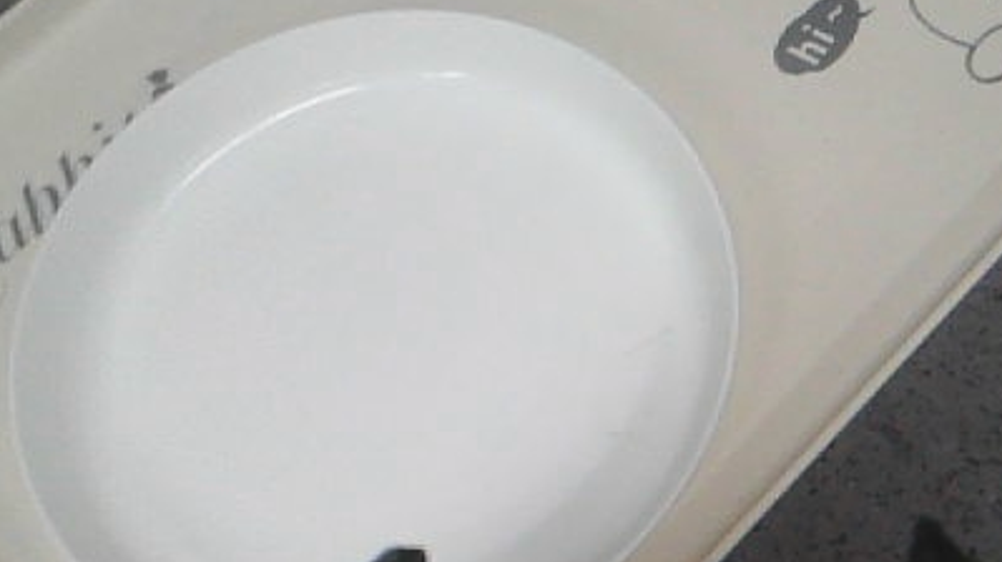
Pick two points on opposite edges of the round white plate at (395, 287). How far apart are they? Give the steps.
True size ≈ 18.3 cm
Edge pixels: (17, 342), (735, 326)
Apparent size = √((735 - 17)² + (342 - 326)²) = 718 px
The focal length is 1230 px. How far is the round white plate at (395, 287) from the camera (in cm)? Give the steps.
Depth = focal length × true size / apparent size = 1230 × 18.3 / 718 = 31.3 cm
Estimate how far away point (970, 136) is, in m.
0.336
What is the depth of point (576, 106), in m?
0.338
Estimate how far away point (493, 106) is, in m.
0.346
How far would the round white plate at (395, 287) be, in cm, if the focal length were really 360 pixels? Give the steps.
Depth = focal length × true size / apparent size = 360 × 18.3 / 718 = 9.2 cm
